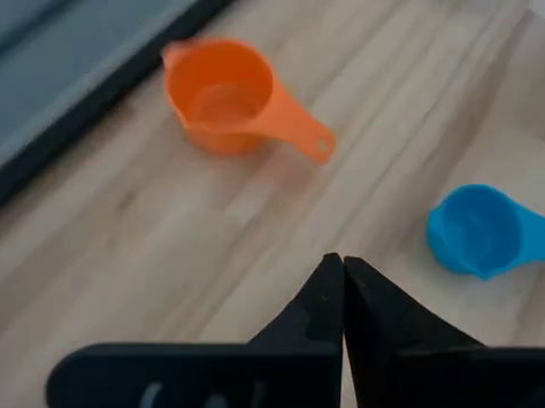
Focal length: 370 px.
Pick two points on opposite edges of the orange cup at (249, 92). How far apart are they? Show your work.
Actual size ≈ 8.5 cm
Edge pixels: (244, 152), (253, 48)
Size in the image = √((253 − 244)² + (152 − 48)²) = 104 px
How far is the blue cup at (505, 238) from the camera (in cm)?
29.0
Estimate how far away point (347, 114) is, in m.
0.35
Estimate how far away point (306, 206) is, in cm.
32.1
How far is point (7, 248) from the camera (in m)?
0.28
